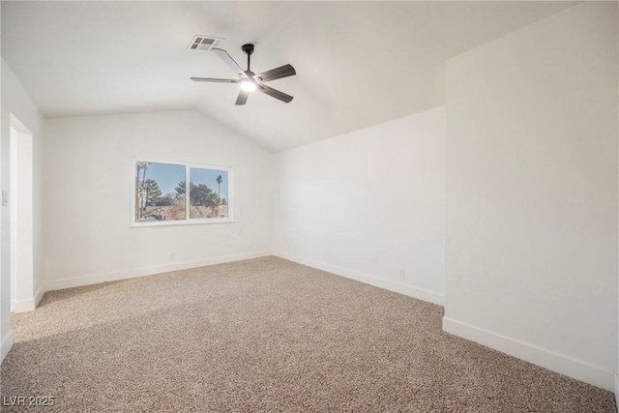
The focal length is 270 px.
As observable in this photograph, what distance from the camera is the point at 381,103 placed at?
3.37m

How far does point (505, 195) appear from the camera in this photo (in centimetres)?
216

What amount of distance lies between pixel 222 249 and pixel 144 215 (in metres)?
1.51

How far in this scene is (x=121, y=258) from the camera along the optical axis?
4.30 meters

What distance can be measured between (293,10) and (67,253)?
4.36 metres

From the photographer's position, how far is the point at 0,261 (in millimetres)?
2088

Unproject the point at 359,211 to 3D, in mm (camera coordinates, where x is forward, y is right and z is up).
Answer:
(4164, 765, -74)

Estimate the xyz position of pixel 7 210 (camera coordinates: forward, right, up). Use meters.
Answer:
(2.28, -2.54, -0.03)

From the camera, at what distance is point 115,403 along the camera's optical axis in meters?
1.59

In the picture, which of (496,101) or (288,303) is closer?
(496,101)

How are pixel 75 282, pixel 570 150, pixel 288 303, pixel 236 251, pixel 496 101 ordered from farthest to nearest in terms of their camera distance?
pixel 236 251, pixel 75 282, pixel 288 303, pixel 496 101, pixel 570 150

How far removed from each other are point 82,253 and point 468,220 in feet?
16.5

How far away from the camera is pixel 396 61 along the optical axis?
8.74ft

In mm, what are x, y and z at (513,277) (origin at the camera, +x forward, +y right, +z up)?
(2125, 1596, -553)

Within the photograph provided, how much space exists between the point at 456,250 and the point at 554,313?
0.76 meters

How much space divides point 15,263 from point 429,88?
501cm

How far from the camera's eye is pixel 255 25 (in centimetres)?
246

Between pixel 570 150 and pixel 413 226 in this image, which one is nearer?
pixel 570 150

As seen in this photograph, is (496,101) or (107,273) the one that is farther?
(107,273)

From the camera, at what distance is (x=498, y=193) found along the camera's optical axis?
2201 mm

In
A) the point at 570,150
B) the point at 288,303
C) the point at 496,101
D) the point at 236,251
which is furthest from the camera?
the point at 236,251

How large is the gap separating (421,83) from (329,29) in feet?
3.74

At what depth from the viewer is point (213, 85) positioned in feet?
12.5
